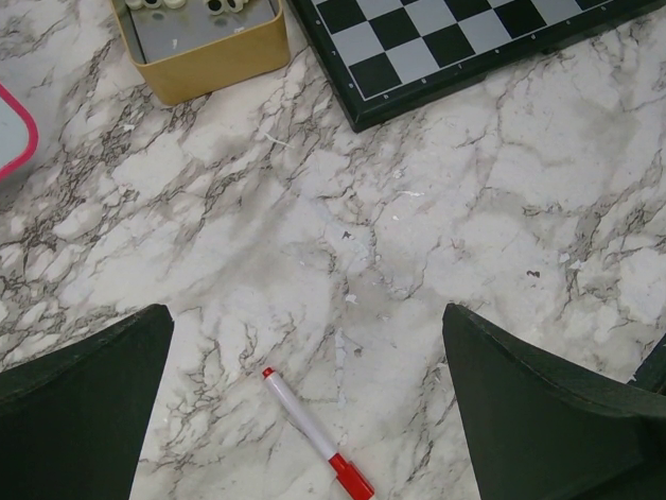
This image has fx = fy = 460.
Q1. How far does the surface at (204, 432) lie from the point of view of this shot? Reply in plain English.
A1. In camera coordinates, the surface at (204, 432) has a depth of 30.6cm.

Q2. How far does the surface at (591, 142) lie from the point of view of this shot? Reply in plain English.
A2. In camera coordinates, the surface at (591, 142) has a depth of 35.5cm.

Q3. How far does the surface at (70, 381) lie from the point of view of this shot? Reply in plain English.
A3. In camera coordinates, the surface at (70, 381) has a depth of 8.9cm.

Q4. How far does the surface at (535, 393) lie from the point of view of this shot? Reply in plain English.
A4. In camera coordinates, the surface at (535, 393) has a depth of 8.5cm.

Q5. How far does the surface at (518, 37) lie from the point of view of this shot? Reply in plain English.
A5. In camera coordinates, the surface at (518, 37) has a depth of 36.0cm.

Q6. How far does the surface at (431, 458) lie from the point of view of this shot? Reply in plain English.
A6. In camera coordinates, the surface at (431, 458) has a depth of 30.0cm.

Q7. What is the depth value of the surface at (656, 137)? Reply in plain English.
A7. Looking through the camera, the surface at (656, 137) is about 35.5cm away.

